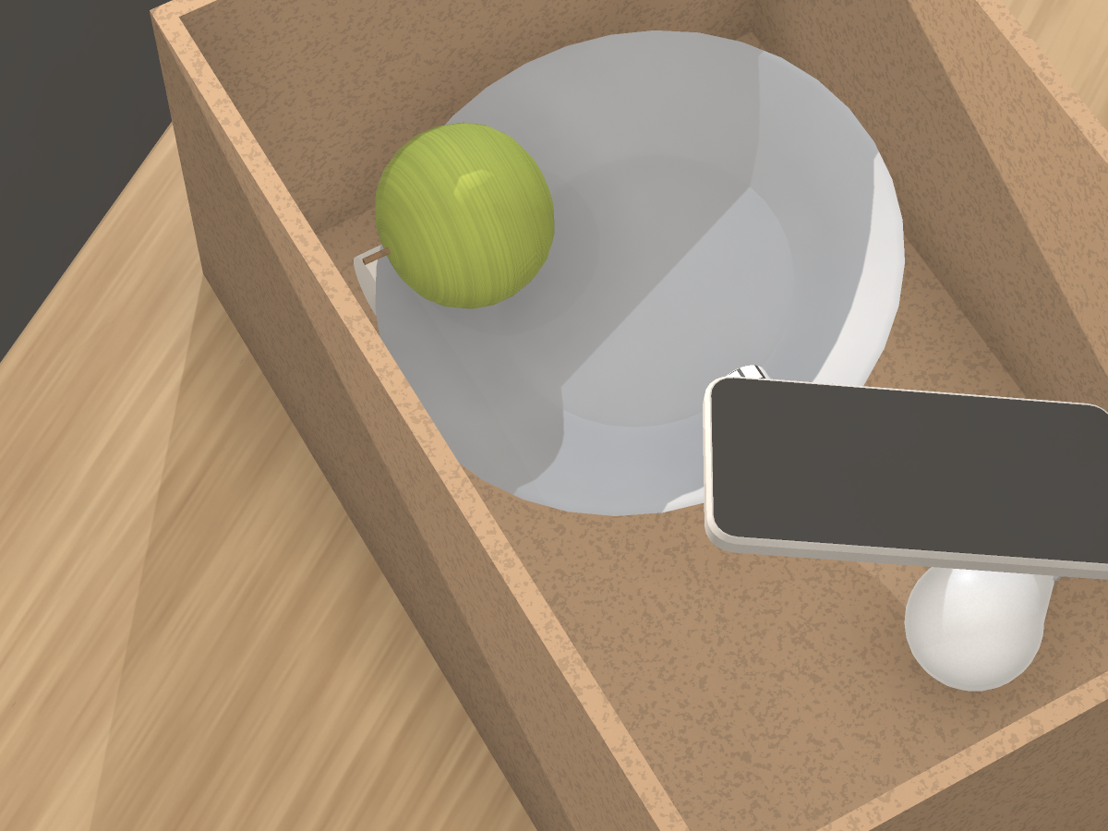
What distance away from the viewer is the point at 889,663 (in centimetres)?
105.2

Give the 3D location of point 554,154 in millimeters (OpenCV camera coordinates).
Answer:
(0, -98, 1077)

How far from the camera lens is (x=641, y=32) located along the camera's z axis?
107.2 cm

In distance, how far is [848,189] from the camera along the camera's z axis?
40.83 inches

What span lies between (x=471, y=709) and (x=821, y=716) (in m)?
0.128

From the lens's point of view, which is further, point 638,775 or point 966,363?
point 966,363

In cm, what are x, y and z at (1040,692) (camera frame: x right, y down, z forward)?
(17.8, 10.2, 104.6)

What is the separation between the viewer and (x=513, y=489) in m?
1.009

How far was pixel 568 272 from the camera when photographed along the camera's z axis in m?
1.061

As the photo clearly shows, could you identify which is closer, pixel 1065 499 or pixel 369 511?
pixel 1065 499

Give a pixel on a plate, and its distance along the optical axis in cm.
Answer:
(656,268), 105.5 cm

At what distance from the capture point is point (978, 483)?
95.6 cm

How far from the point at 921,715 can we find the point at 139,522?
0.995 feet

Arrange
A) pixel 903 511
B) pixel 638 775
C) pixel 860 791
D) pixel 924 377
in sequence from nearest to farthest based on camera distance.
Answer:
pixel 638 775 < pixel 903 511 < pixel 860 791 < pixel 924 377

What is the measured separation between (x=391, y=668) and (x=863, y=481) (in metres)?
0.206

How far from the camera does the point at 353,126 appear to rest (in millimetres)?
1100

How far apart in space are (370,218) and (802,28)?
190mm

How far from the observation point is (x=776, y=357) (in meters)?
1.030
